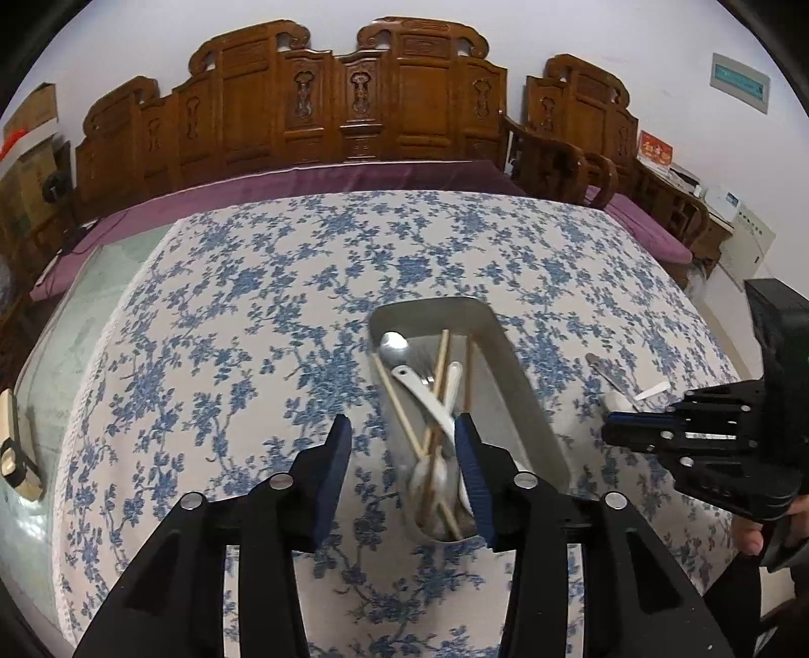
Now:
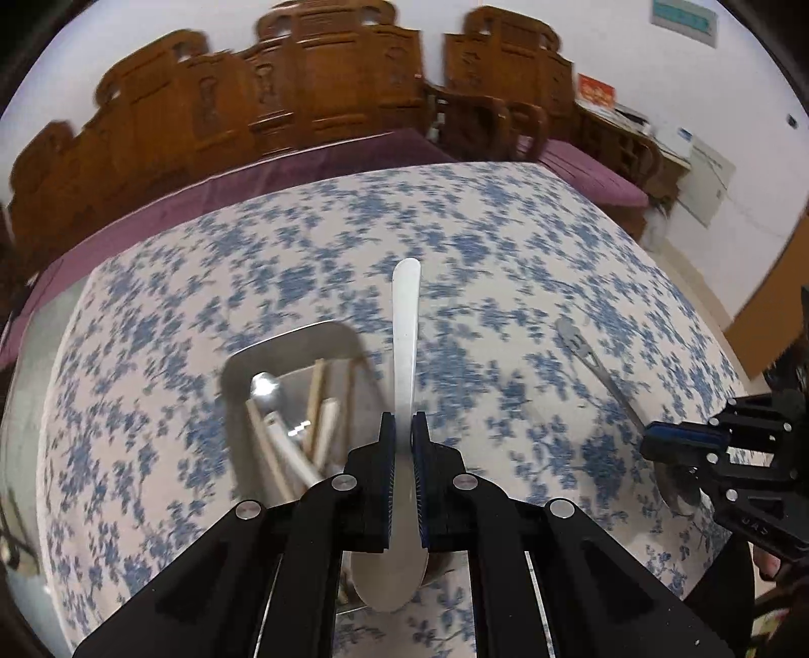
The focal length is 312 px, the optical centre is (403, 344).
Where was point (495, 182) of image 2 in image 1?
[572, 222]
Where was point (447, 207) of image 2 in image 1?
[535, 235]
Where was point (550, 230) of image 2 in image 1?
[616, 269]
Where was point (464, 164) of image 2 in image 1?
[545, 202]
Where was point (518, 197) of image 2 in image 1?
[590, 238]
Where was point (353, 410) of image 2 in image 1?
[471, 376]
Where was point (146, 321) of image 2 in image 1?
[250, 271]
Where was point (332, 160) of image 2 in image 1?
[419, 176]
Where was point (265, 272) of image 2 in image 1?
[382, 254]
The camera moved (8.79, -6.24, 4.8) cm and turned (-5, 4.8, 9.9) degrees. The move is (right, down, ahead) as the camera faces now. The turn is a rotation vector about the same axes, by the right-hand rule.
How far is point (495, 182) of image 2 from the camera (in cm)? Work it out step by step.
Match in image 1: (572, 222)
Lens distortion: too large to triangulate
Estimated depth ~ 52.9 cm
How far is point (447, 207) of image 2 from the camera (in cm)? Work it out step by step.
Match in image 1: (535, 235)
Lens distortion: too large to triangulate
Estimated depth ~ 45.9 cm
